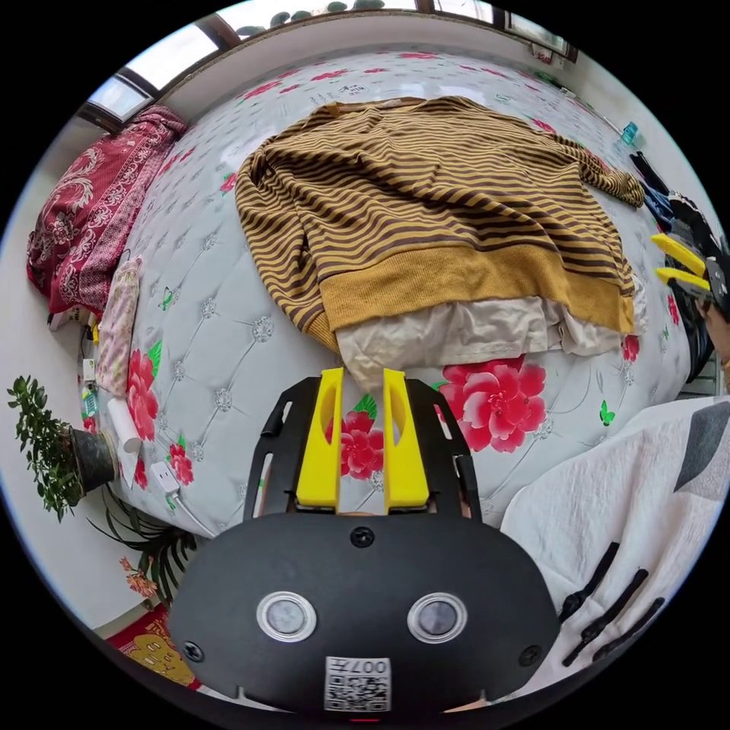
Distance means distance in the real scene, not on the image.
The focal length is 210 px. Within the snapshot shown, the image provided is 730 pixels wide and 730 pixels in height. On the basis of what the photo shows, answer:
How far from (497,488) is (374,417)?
5.94 inches

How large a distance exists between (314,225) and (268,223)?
78 mm

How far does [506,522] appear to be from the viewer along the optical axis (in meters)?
0.165

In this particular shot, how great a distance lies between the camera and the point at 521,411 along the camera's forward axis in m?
0.177

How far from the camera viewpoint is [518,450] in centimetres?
17.6

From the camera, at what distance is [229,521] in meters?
0.224

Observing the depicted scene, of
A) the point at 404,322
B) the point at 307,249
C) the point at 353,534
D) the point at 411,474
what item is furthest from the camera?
the point at 307,249

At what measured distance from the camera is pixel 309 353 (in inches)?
8.46

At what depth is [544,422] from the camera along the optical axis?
172 mm

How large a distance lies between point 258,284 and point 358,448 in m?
0.221

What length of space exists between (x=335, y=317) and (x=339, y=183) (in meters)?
0.197

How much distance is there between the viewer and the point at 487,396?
0.184 m

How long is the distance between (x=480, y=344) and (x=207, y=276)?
366mm

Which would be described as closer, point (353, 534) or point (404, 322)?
point (353, 534)

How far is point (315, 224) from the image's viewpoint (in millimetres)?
199

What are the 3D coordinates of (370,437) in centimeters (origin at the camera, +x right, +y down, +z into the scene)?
(0.2, 6.4, 20.2)

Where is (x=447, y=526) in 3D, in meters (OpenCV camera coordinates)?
(0.022, 0.043, 0.047)

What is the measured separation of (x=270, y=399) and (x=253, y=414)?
3.0 centimetres

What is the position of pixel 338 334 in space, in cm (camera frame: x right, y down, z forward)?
(-2.6, -3.0, 17.5)

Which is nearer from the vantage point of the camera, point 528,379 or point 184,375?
point 528,379

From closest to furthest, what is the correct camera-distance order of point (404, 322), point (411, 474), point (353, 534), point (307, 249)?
point (353, 534), point (411, 474), point (404, 322), point (307, 249)

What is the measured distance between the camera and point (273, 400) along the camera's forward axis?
0.722 feet

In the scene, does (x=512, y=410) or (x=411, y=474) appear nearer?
(x=411, y=474)
